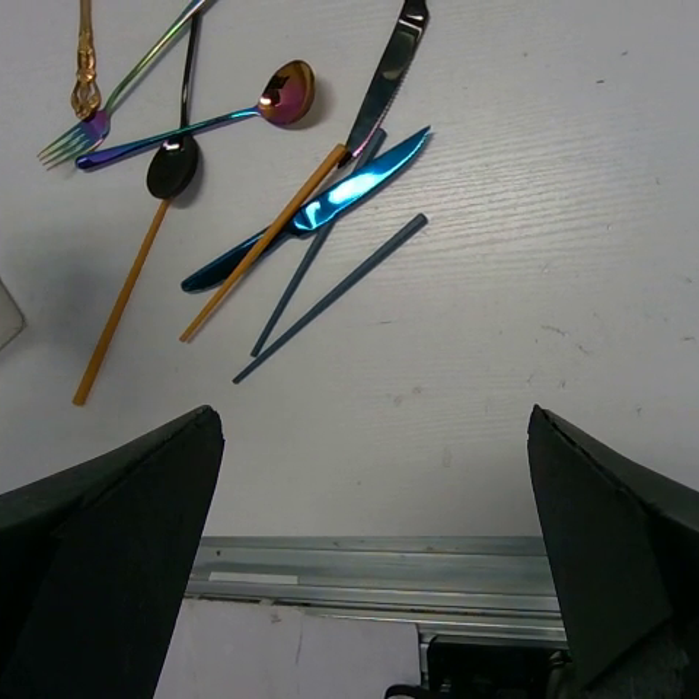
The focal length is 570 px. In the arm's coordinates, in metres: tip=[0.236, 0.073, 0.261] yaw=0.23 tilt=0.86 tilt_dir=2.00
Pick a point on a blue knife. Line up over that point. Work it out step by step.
Blue knife: at (337, 192)
Where the gripper would land: (472, 366)
Error right in the picture ≈ -0.095 m
Error up in the picture ≈ 0.122 m
Picture right, in the arm's axes = (cos(yaw), sin(yaw)) = (cos(0.23), sin(0.23)) = (0.974, 0.228)
Picture up, in the arm's axes = (-sin(yaw), cos(yaw)) = (-0.228, 0.974)
Move = error right × picture right + error up × picture up = -0.095 × (0.974, 0.228) + 0.122 × (-0.228, 0.974) = (-0.120, 0.097) m
Goal = tip + move = (0.236, 0.073) + (-0.120, 0.097) = (0.116, 0.170) m
Distance to move = √((-0.120)² + 0.097²) = 0.154 m
Lined up already (within 0.02 m)? 0.154 ≥ 0.02, so no
